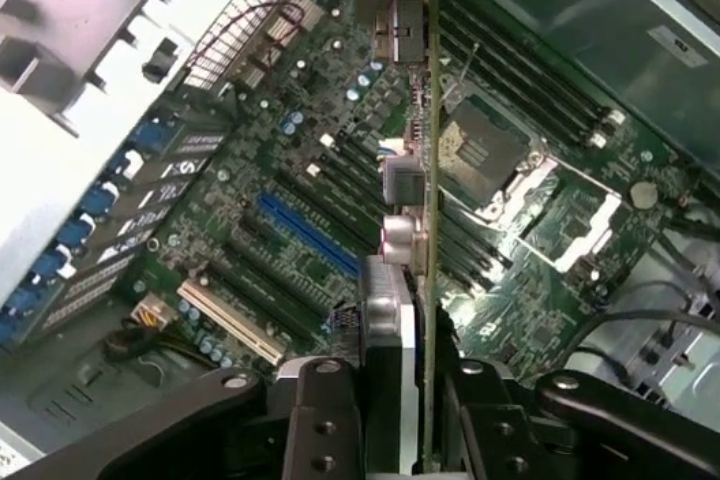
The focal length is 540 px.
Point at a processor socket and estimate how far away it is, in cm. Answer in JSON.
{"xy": [497, 153], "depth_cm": 37.5}
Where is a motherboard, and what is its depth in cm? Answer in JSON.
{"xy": [269, 173], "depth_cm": 37.8}
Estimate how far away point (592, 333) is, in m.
0.390
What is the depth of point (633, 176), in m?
0.378
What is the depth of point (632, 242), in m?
0.381
